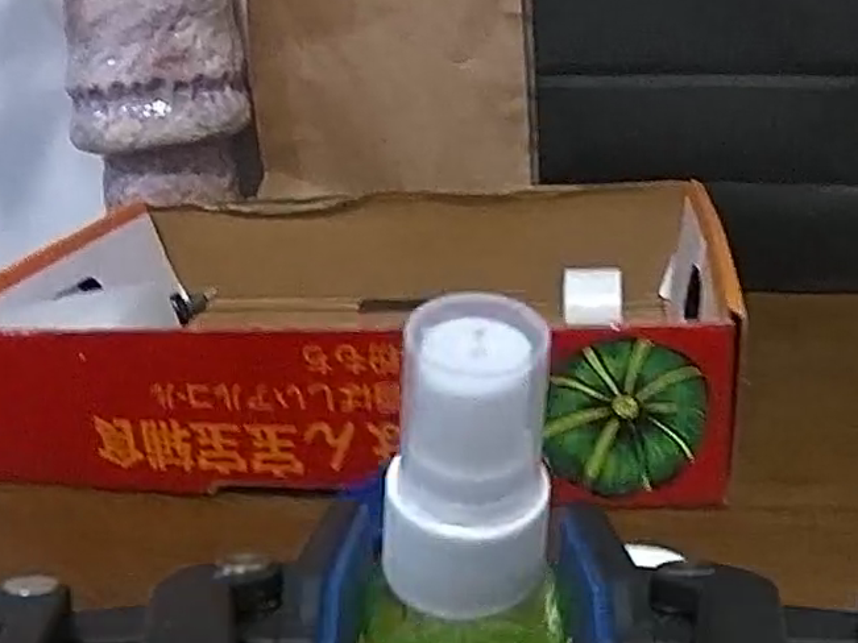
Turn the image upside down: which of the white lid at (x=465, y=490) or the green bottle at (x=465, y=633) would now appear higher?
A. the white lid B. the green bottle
B.
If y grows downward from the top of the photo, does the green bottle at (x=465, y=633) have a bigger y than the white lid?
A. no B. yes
B.
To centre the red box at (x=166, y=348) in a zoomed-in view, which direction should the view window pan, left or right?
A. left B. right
A.
